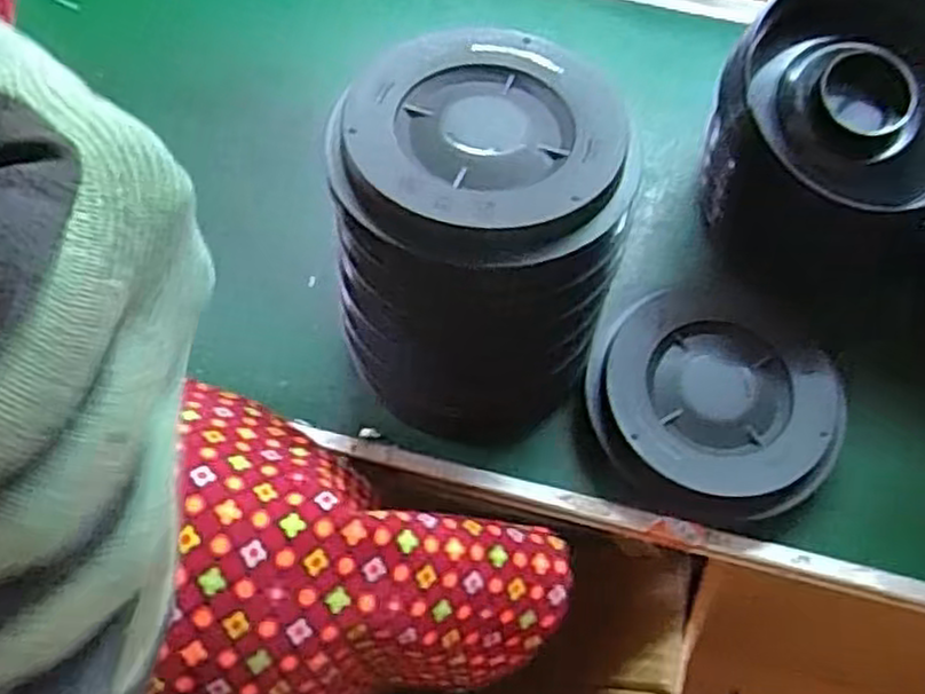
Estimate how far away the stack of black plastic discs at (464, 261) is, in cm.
36.9
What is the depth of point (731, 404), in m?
0.388
